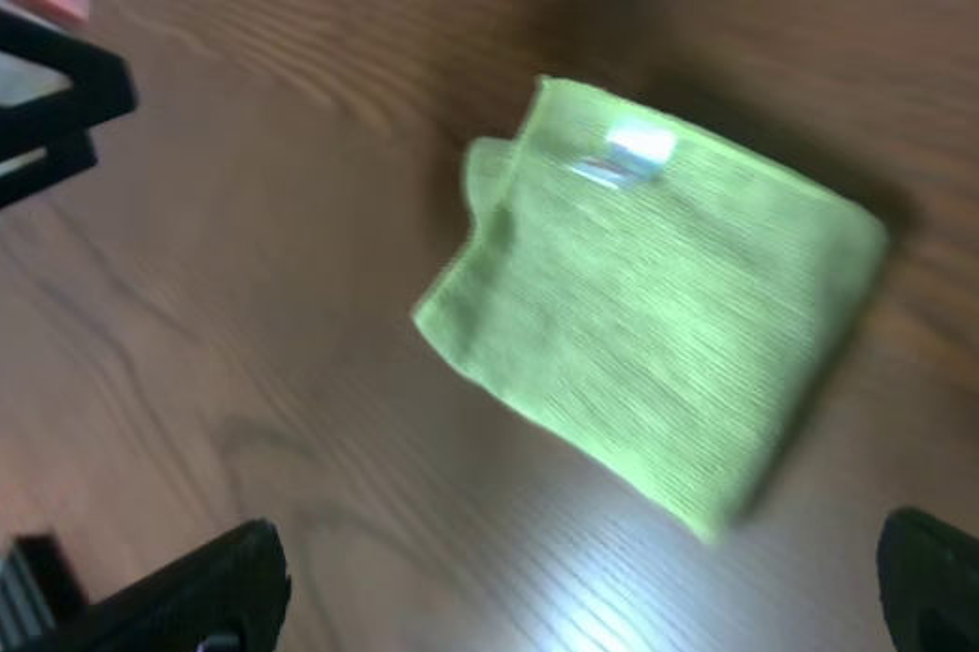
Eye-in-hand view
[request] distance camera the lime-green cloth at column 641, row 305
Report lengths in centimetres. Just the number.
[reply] 22.0
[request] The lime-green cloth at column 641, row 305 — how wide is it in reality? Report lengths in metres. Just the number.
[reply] 0.154
